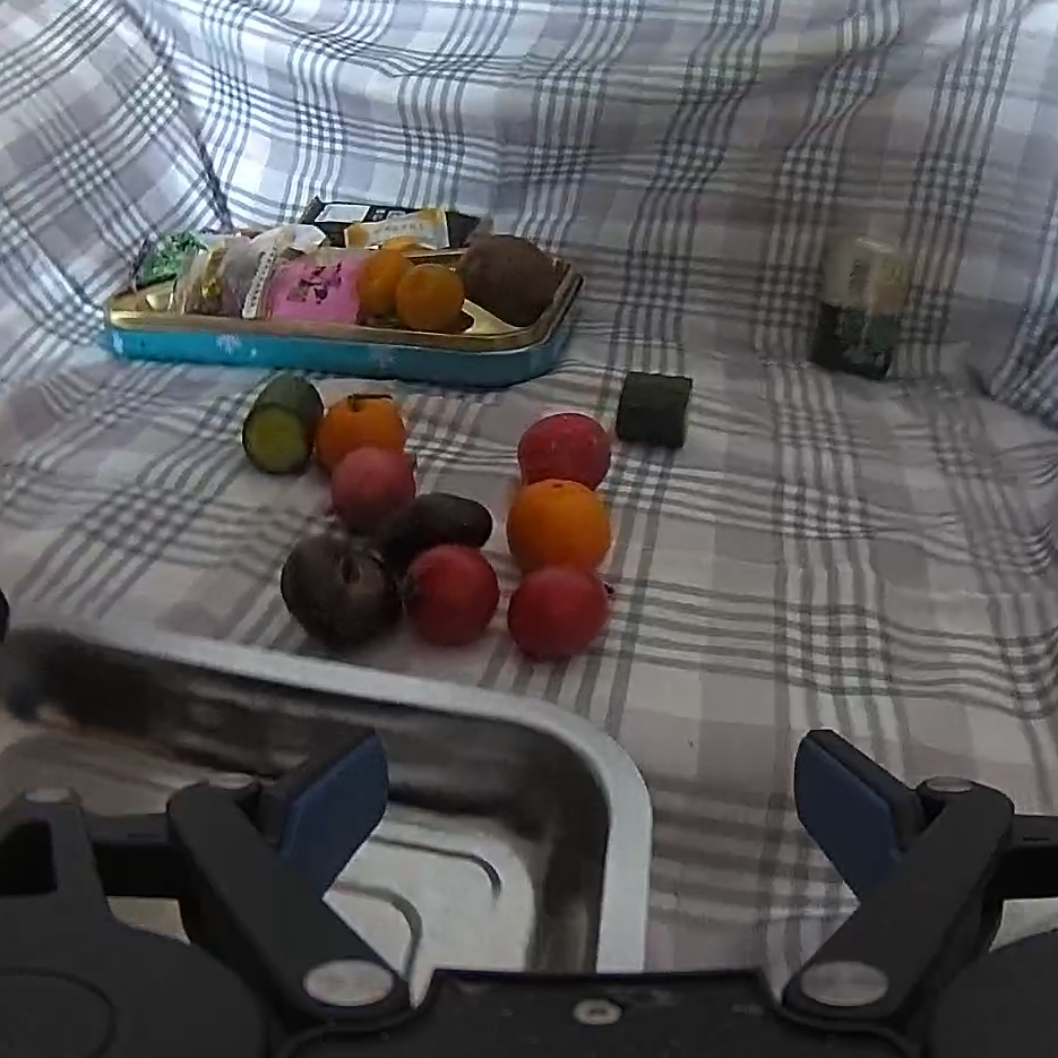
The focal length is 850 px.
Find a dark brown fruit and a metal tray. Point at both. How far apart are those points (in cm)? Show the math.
Dark brown fruit: at (508, 275), depth ≈ 49.2 cm
Metal tray: at (508, 852), depth ≈ 24.5 cm
Offset across the image ≈ 25.4 cm
Depth offset = 49.2 - 24.5 = 24.7 cm
Straight-line distance = √(offset across the image² + depth offset²) = √(25.4² + 24.7²) = 35.4 cm
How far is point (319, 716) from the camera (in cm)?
25.5
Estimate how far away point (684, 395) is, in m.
0.43
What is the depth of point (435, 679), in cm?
28.4
